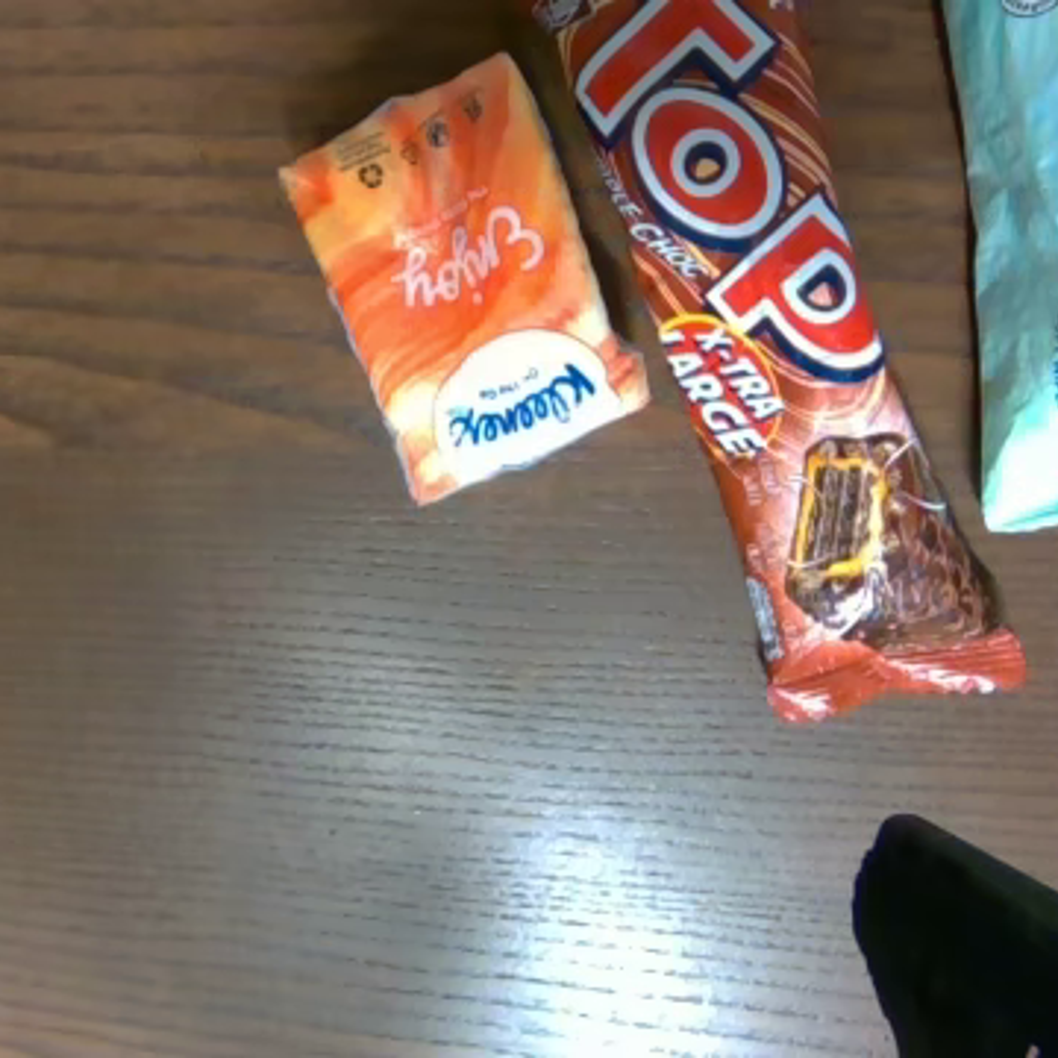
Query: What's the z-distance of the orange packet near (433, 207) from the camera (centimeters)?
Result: The orange packet near (433, 207) sits about 18.3 centimeters away.
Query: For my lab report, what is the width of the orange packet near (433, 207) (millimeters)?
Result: About 48 millimeters.
